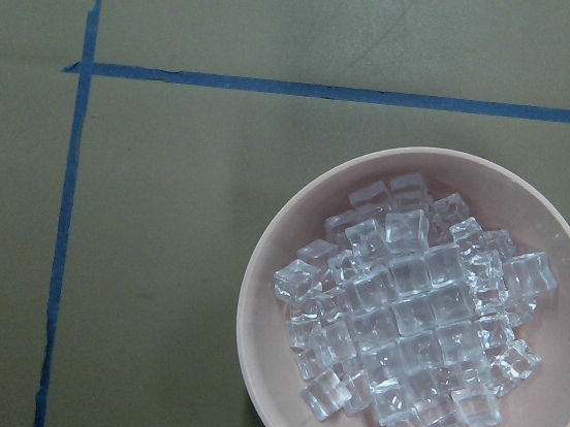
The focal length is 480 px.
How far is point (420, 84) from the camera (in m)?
0.365
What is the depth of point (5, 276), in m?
0.373
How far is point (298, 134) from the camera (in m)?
0.367
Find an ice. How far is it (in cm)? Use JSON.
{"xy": [324, 394], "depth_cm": 31.6}
